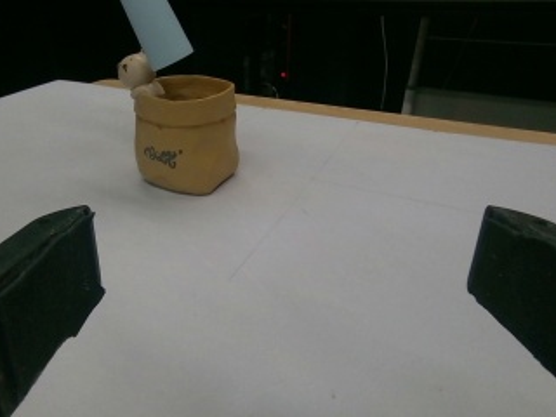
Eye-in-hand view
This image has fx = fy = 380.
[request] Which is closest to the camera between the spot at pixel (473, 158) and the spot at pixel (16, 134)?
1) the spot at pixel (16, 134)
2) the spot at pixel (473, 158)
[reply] 2) the spot at pixel (473, 158)
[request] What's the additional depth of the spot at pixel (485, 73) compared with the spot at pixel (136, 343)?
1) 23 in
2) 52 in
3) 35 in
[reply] 2) 52 in
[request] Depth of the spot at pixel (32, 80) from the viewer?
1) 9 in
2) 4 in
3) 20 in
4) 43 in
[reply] 4) 43 in
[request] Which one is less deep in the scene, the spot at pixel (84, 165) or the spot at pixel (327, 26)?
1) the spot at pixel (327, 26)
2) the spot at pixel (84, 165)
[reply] 2) the spot at pixel (84, 165)
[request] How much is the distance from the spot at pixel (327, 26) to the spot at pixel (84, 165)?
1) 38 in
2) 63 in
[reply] 2) 63 in
